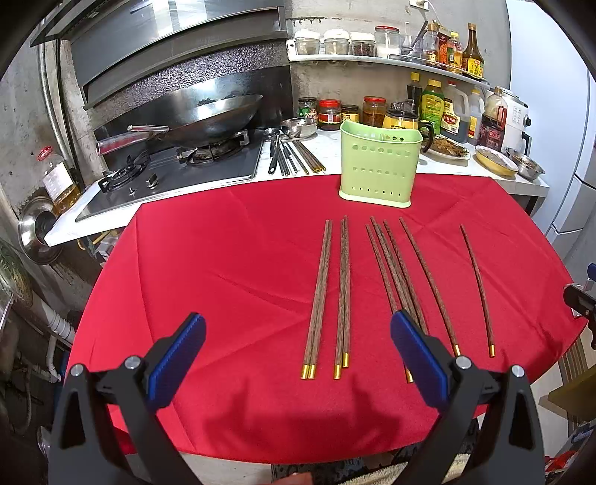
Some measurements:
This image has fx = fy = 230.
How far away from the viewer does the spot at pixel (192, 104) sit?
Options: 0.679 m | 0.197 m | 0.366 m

0.679 m

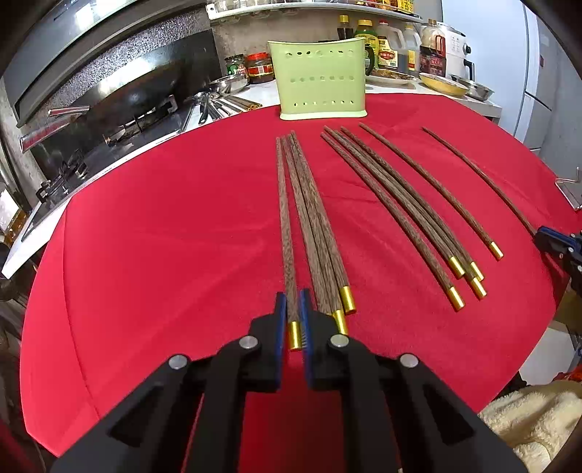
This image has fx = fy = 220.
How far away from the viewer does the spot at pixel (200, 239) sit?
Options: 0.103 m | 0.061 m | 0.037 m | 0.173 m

0.173 m

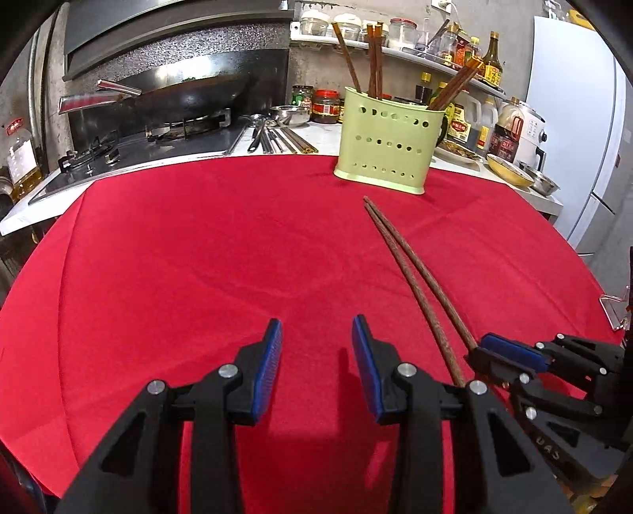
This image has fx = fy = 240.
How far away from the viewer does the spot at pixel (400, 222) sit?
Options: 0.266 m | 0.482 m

0.266 m

